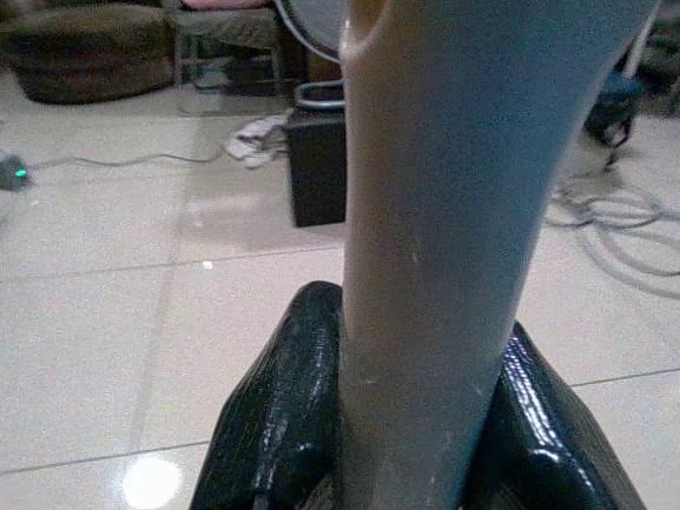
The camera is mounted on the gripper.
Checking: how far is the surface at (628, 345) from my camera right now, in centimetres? 93.0 centimetres
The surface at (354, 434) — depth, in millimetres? 61 millimetres
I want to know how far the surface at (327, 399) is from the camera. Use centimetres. 5.8 centimetres
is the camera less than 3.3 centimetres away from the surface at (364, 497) no
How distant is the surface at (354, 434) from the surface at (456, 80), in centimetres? 4.8 centimetres
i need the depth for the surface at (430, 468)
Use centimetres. 6.3 centimetres
